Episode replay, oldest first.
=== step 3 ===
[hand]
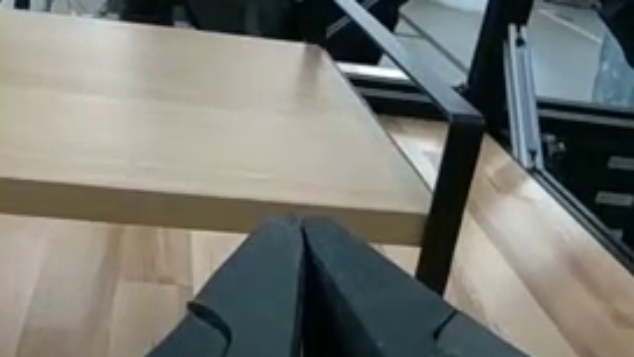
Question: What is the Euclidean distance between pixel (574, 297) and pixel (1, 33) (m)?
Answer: I'd say 0.380 meters.

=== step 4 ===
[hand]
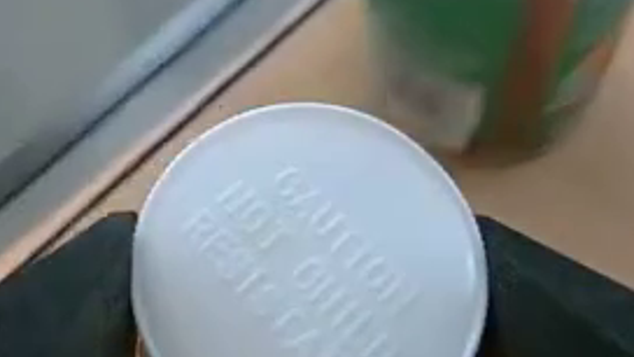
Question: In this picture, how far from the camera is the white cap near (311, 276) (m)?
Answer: 0.094 meters, roughly.

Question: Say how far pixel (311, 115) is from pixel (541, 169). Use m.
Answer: It's about 0.117 meters.

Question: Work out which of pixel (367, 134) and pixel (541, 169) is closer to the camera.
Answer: That would be pixel (367, 134).

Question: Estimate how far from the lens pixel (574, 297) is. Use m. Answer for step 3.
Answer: Roughly 0.504 meters.

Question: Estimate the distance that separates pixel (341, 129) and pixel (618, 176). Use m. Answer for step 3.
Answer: Just about 0.630 meters.

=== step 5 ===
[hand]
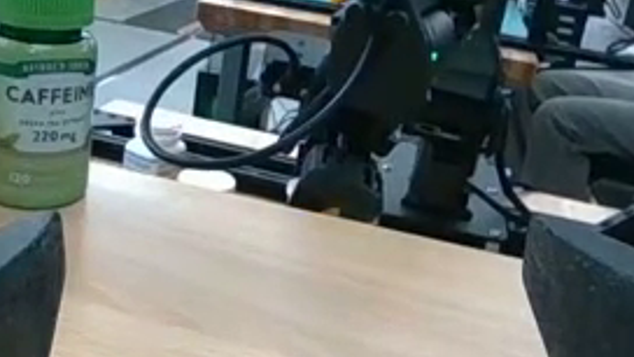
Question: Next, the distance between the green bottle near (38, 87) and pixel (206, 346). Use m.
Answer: My estimate is 0.128 meters.

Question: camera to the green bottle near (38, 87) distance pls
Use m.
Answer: Roughly 0.297 meters from the viewpoint.

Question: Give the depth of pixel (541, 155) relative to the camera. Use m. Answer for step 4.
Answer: Approximately 0.203 meters.

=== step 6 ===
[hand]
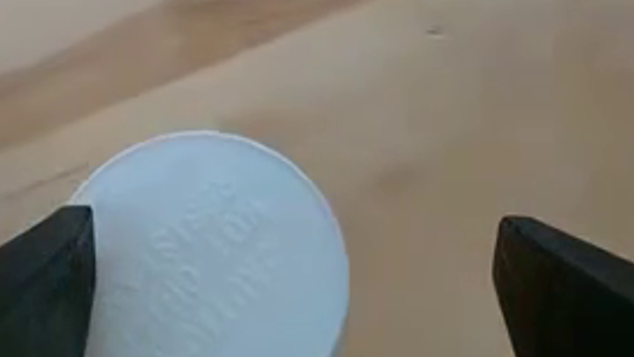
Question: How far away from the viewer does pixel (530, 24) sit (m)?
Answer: Approximately 0.190 meters.

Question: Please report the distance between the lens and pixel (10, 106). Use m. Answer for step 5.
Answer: 0.298 meters.

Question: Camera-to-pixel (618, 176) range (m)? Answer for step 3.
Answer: 0.839 meters or so.

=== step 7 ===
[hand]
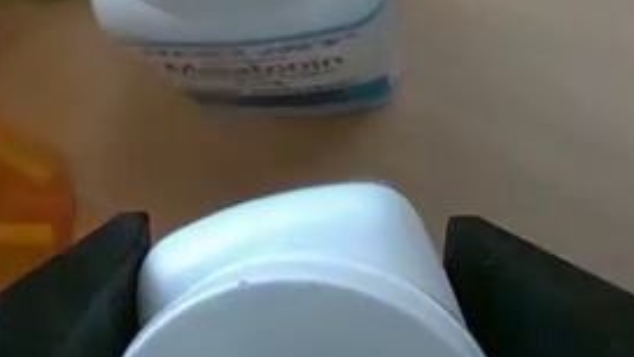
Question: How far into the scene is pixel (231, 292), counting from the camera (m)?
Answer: Roughly 0.071 meters.

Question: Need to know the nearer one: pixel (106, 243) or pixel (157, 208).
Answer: That's pixel (106, 243).

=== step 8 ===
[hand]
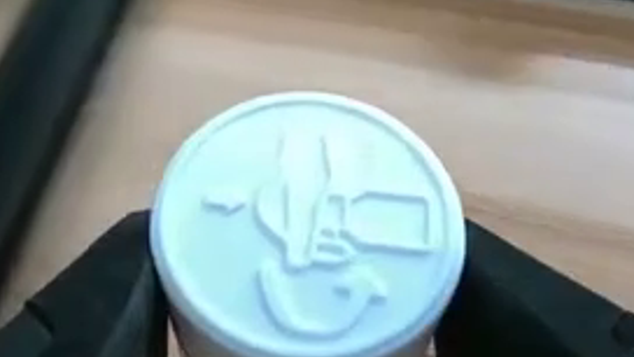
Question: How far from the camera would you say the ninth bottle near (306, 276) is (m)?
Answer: About 0.086 meters from the camera.

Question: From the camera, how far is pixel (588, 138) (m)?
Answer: It's about 0.191 meters away.

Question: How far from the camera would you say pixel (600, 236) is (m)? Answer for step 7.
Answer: That's 0.160 meters.

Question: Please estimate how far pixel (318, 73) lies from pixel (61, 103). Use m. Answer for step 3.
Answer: That's roughly 0.131 meters.

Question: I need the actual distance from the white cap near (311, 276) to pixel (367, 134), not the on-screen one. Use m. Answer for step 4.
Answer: Best guess: 0.020 meters.

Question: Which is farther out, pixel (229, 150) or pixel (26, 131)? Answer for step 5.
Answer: My answer is pixel (229, 150).

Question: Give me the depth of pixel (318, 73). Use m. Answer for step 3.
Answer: 0.353 meters.

